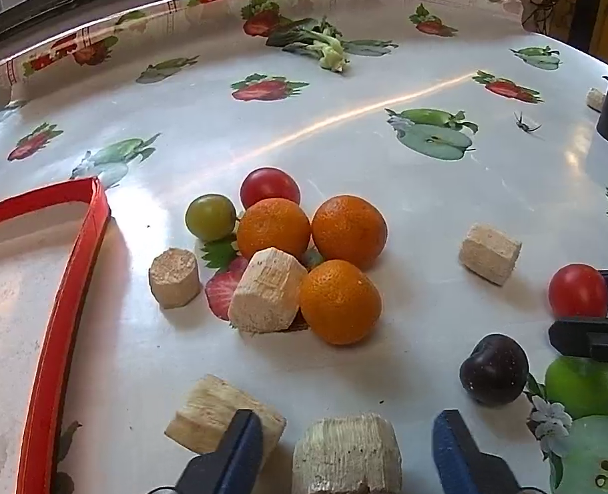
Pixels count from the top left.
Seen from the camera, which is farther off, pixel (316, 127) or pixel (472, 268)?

pixel (316, 127)

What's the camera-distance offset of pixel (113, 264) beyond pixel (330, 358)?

about 0.053 m

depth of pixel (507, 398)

about 0.135 m

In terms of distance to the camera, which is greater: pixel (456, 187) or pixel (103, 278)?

pixel (456, 187)

